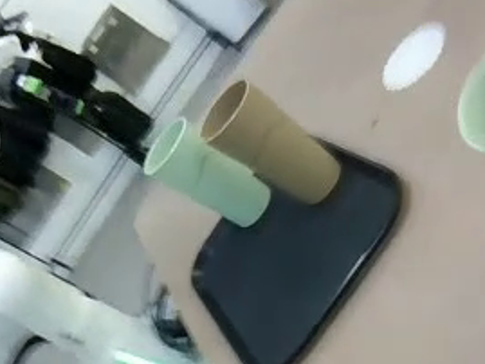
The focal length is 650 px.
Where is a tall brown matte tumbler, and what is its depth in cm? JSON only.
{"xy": [246, 125], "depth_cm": 68.6}
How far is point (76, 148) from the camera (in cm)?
441.0
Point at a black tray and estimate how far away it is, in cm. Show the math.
Position in the image: (274, 278)
Edge pixels: (225, 337), (359, 156)
Span in the image = √((359 - 225)² + (337 - 156)²) = 225 px
Actual span ≈ 26.4 cm
Depth = focal length × actual span / span in the image = 650 × 26.4 / 225 = 76.3 cm
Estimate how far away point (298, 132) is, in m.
0.729
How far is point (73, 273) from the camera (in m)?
4.623
